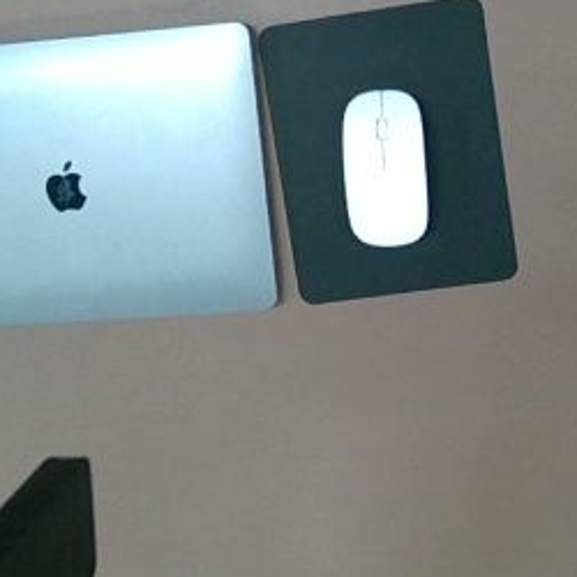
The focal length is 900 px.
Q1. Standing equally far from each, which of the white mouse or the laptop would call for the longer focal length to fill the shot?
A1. the white mouse

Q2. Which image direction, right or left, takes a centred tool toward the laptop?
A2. left

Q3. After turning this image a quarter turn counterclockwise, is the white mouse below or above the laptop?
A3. above

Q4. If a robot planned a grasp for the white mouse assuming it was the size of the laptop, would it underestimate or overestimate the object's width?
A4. overestimate

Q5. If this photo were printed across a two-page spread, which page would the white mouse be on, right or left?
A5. right

